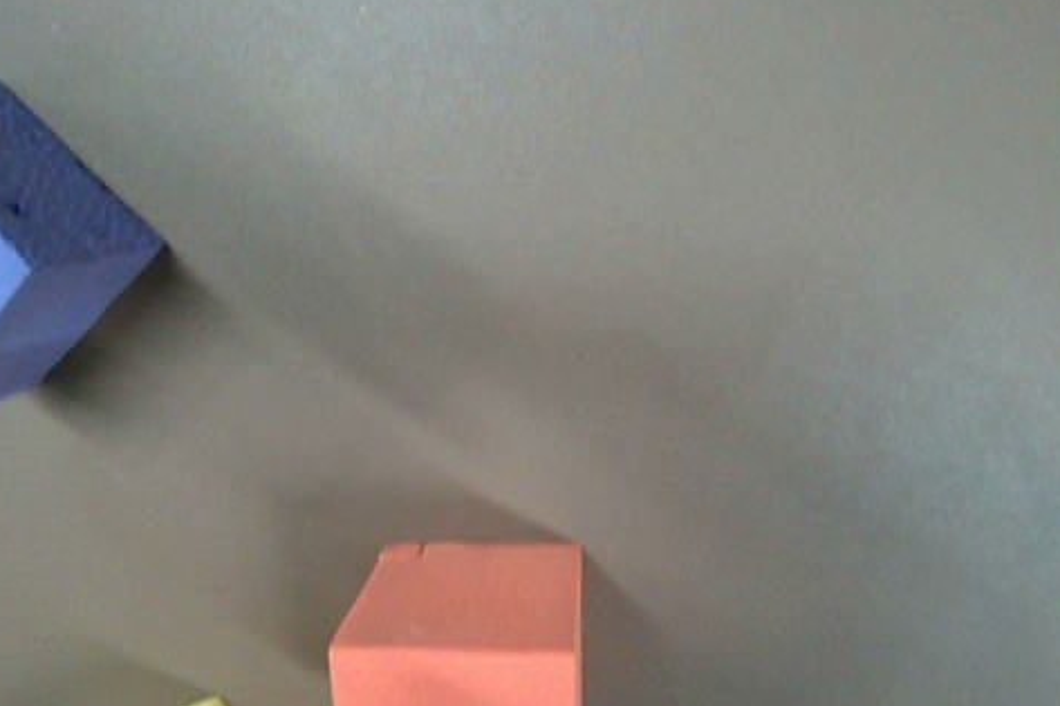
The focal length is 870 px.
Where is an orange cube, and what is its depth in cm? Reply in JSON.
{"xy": [458, 695], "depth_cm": 20.9}
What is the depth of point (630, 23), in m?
0.214
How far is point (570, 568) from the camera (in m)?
0.248
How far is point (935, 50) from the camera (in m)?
0.212
